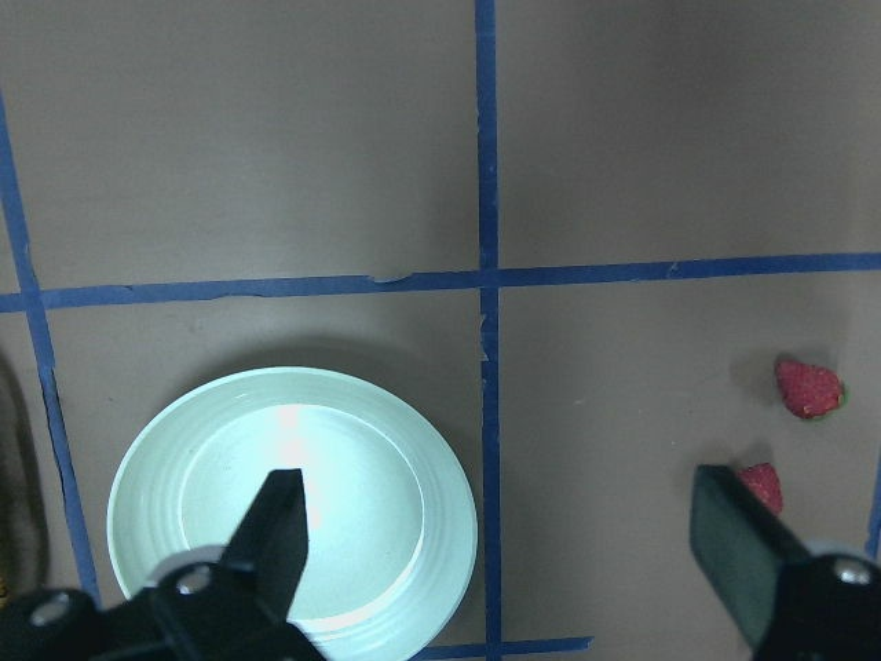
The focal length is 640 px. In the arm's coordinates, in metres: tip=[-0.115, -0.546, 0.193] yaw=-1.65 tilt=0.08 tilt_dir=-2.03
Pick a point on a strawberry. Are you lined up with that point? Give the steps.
Strawberry: pixel (812, 389)
Where the gripper would land: (454, 317)
Gap right in the image ≈ 0.190 m
Gap up in the image ≈ -0.040 m
Image right, in the arm's axes = (cos(yaw), sin(yaw)) = (cos(-1.65), sin(-1.65)) = (-0.079, -0.997)
Image up, in the arm's axes = (-sin(yaw), cos(yaw)) = (0.997, -0.079)
Move = gap right * image right + gap up * image up = 0.190 * (-0.079, -0.997) + (-0.040) * (0.997, -0.079) = (-0.055, -0.186) m
Goal = tip + move = (-0.115, -0.546) + (-0.055, -0.186) = (-0.170, -0.732) m
Distance to move = sqrt((-0.055)^2 + (-0.186)^2) = 0.194 m
Lined up (within 0.02 m)? 0.194 >= 0.02, so no
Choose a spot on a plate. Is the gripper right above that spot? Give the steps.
Plate: pixel (390, 501)
Where the gripper would land: (454, 317)
Gap right in the image ≈ -0.039 m
Gap up in the image ≈ -0.105 m
Image right, in the arm's axes = (cos(yaw), sin(yaw)) = (cos(-1.65), sin(-1.65)) = (-0.079, -0.997)
Image up, in the arm's axes = (-sin(yaw), cos(yaw)) = (0.997, -0.079)
Move = gap right * image right + gap up * image up = -0.039 * (-0.079, -0.997) + (-0.105) * (0.997, -0.079) = (-0.102, 0.047) m
Goal = tip + move = (-0.115, -0.546) + (-0.102, 0.047) = (-0.217, -0.499) m
Distance to move = sqrt((-0.102)^2 + 0.047^2) = 0.112 m
Lined up (within 0.02 m)? 0.112 >= 0.02, so no
